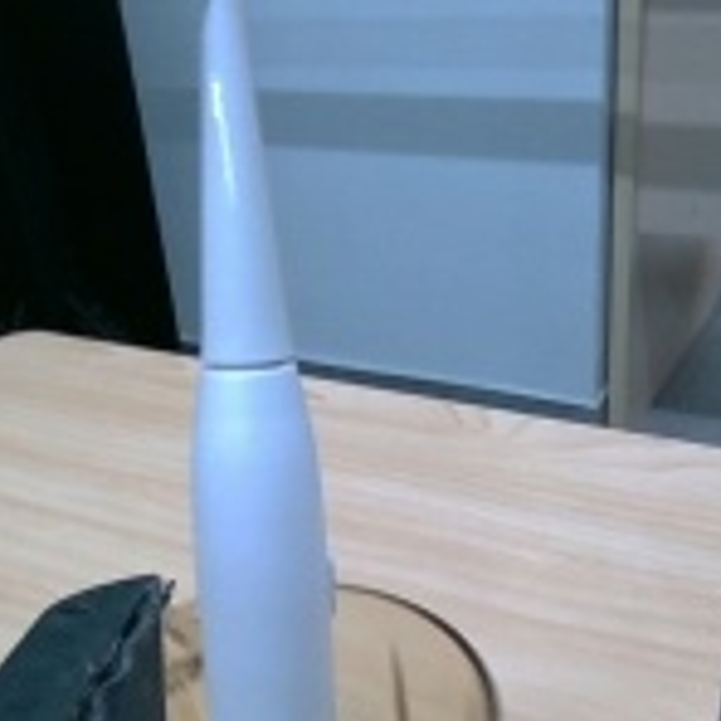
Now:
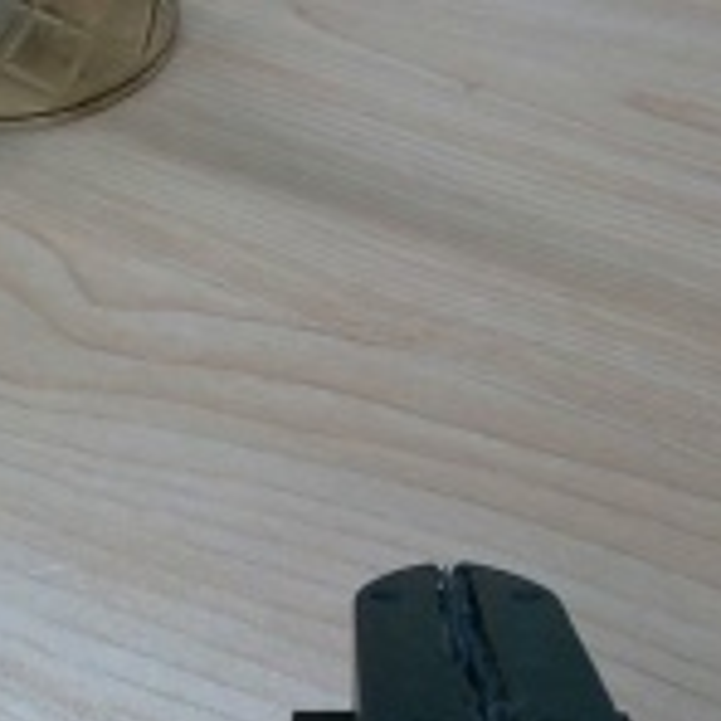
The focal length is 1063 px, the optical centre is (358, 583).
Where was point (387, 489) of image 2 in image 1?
out of view
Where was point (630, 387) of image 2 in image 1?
out of view
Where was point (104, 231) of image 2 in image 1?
out of view
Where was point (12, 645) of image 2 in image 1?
out of view
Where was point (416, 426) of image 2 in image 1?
out of view
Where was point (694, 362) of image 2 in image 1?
out of view
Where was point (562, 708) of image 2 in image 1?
on the gripper
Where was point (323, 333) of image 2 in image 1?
out of view
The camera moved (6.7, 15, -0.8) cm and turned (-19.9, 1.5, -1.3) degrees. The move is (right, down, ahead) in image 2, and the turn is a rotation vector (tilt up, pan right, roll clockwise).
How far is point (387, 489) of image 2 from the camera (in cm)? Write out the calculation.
Same point in image 1: out of view, so can't triangulate
Depth: about 18.3 cm
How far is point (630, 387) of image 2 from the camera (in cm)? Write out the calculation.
Same point in image 1: out of view, so can't triangulate
Depth: about 19.1 cm
